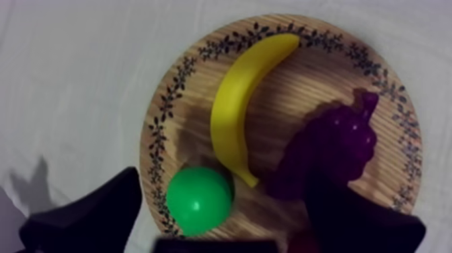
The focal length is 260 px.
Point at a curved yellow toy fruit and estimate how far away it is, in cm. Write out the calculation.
Pixel: (255, 63)
Endpoints: (228, 168), (266, 38)
Span in the image = √((266 − 228)² + (168 − 38)²) = 135 px
True span ≈ 12.7 cm
Depth = focal length × true span ÷ span in the image = 260 × 12.7 ÷ 135 = 24.5 cm
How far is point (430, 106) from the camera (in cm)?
21.3
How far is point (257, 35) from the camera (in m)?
0.250
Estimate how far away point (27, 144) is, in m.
0.390
